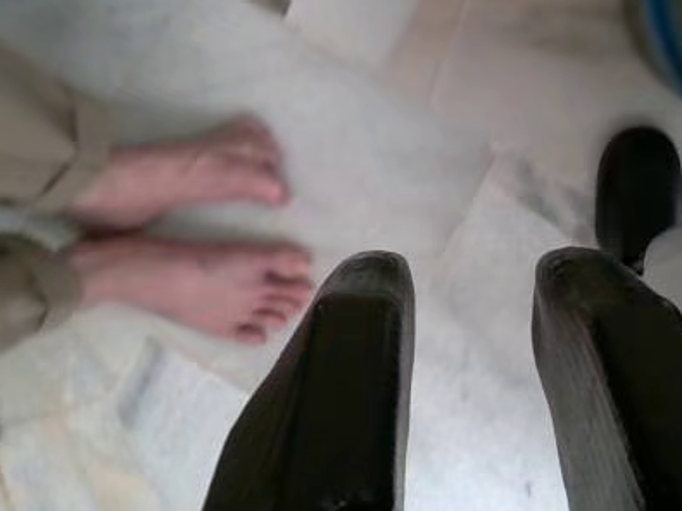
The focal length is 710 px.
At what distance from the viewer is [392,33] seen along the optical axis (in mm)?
613

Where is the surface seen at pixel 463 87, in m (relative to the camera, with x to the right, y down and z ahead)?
(0.108, -0.149, 0.601)

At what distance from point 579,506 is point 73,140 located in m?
0.48

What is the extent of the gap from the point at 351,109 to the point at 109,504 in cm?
45.5

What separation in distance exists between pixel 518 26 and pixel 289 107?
0.717ft

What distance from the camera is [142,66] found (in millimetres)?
679

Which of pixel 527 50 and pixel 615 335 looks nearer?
pixel 615 335

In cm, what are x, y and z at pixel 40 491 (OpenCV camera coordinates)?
(-29.9, 23.6, 74.8)

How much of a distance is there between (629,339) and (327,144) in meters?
0.58

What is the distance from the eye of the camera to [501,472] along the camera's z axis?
2.033 ft

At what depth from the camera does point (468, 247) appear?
2.009 feet

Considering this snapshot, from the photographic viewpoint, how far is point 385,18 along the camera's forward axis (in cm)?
61.2

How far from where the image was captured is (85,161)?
530mm

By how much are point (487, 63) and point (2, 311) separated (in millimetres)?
422

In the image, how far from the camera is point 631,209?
1.747ft

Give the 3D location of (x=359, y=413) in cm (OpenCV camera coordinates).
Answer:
(0.2, 1.4, 6.3)

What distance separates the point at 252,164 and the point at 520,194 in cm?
23.3

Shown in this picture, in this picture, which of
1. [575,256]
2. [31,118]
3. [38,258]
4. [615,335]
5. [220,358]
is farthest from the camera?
[220,358]

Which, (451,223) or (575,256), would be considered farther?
(451,223)

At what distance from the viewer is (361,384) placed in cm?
6.5

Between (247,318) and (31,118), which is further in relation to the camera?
(247,318)

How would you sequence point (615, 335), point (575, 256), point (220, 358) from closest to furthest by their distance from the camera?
point (615, 335) → point (575, 256) → point (220, 358)

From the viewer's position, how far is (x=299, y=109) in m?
0.64
